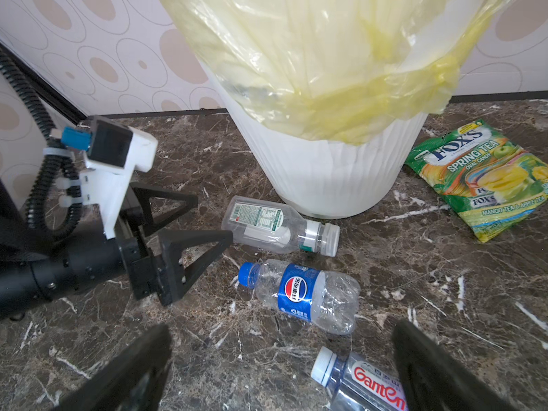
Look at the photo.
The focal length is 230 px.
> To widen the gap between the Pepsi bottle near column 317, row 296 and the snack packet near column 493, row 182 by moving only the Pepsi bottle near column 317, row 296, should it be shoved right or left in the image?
left
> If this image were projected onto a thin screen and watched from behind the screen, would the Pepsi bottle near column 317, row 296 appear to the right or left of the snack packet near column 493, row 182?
right
